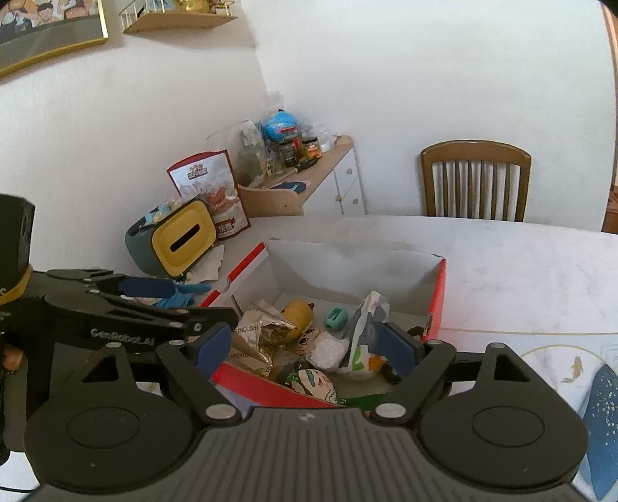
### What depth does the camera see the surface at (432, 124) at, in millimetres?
1002

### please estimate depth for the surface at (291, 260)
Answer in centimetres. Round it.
45

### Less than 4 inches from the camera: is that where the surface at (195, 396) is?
yes

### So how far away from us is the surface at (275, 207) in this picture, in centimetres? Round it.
78

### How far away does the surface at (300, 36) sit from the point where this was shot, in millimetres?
960

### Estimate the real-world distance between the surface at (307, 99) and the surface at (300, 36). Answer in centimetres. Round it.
30

